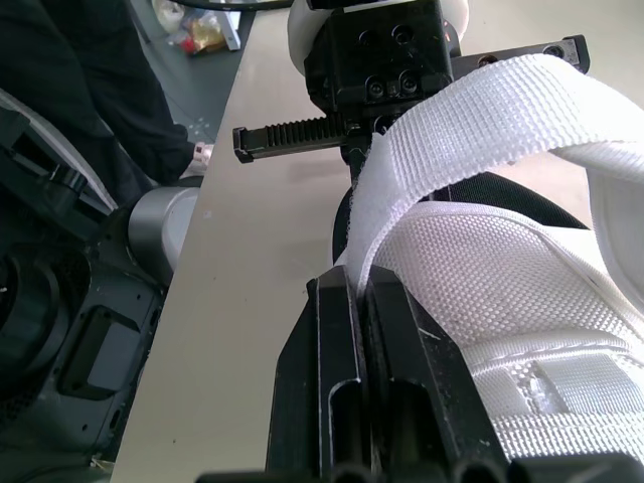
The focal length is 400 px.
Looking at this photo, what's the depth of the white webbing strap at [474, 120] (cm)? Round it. approximately 7 centimetres
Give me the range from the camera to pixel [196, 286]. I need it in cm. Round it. approximately 17 centimetres
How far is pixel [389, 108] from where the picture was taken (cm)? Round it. approximately 12 centimetres
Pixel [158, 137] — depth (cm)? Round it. approximately 93 centimetres
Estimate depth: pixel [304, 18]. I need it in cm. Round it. approximately 12 centimetres
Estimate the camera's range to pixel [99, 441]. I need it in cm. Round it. approximately 28 centimetres
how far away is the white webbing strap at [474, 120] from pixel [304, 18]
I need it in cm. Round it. approximately 8 centimetres
